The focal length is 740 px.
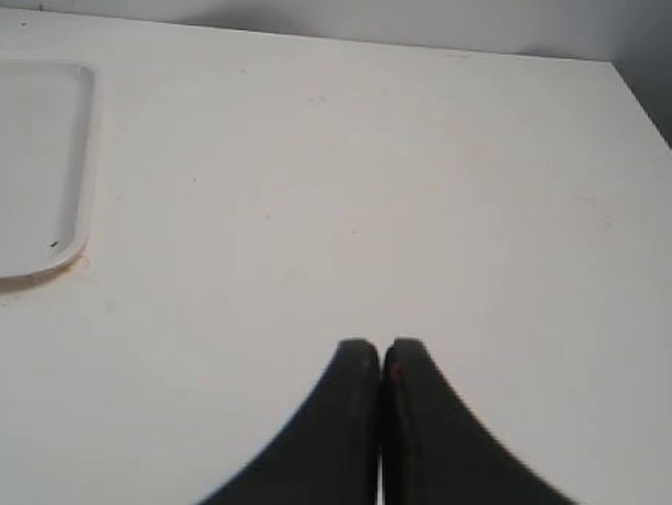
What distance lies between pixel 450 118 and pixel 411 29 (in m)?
0.15

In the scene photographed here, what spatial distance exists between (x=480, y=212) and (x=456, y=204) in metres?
0.02

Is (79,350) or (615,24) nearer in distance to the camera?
(79,350)

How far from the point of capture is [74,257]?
0.41 m

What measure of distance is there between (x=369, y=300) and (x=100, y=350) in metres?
0.14

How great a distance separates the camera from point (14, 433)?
324mm

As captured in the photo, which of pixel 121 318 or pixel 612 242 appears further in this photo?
pixel 612 242

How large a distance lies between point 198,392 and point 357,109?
0.31 metres

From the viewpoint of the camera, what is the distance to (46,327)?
373 mm

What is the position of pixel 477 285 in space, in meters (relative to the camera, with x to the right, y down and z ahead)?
(0.082, 0.019, 0.426)

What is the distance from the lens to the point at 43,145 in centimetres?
50.2

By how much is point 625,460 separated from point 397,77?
15.62 inches

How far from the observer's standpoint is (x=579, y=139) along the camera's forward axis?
0.58 meters

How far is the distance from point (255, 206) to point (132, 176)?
84 millimetres

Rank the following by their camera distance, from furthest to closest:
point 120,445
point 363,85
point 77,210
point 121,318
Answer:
point 363,85 > point 77,210 > point 121,318 > point 120,445

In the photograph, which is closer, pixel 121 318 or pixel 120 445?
pixel 120 445

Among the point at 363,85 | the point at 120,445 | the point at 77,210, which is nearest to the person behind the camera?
the point at 120,445

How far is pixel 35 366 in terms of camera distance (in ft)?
1.16

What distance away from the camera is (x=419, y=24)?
27.23 inches

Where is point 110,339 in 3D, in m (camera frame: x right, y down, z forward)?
(-0.109, 0.042, 0.370)

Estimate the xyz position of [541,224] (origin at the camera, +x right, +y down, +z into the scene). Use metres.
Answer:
(0.134, -0.018, 0.479)

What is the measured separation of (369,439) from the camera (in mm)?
89

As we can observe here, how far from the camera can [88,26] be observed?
2.192ft
